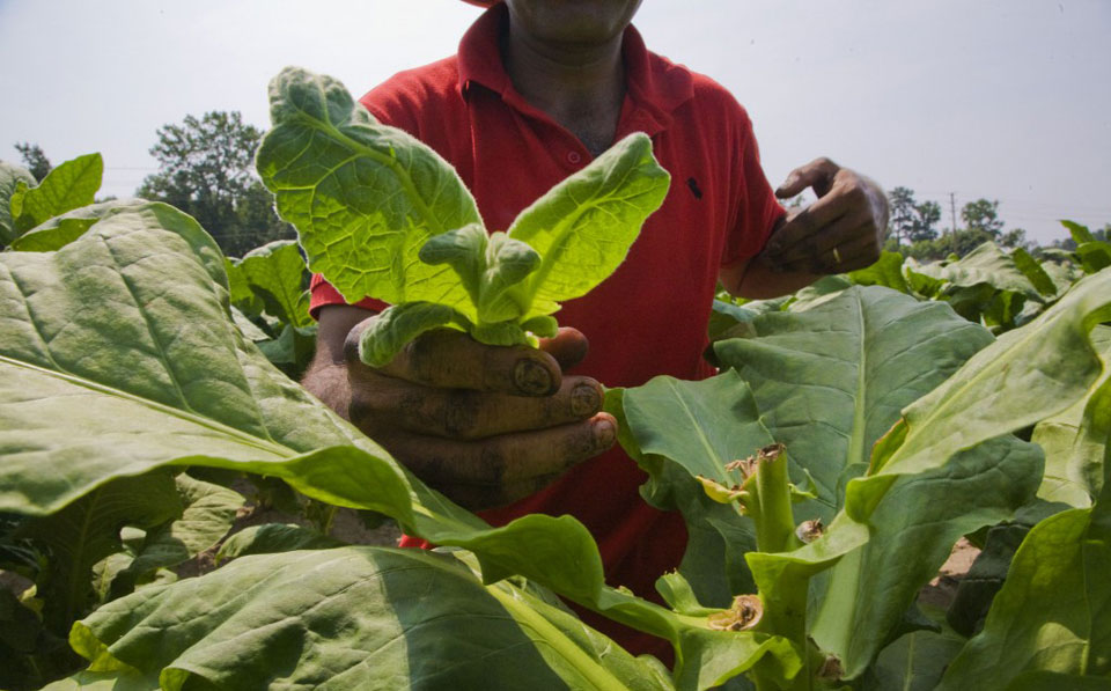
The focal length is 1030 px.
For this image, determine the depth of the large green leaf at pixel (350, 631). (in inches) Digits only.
20.3
